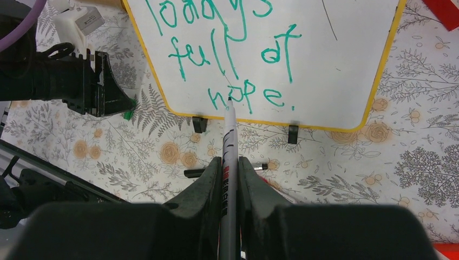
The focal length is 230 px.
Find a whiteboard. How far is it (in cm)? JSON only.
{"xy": [289, 55], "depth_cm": 26.8}
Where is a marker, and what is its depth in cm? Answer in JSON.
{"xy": [231, 228], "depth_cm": 10.0}
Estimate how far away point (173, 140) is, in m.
0.421
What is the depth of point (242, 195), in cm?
8.9
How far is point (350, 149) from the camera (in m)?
0.332
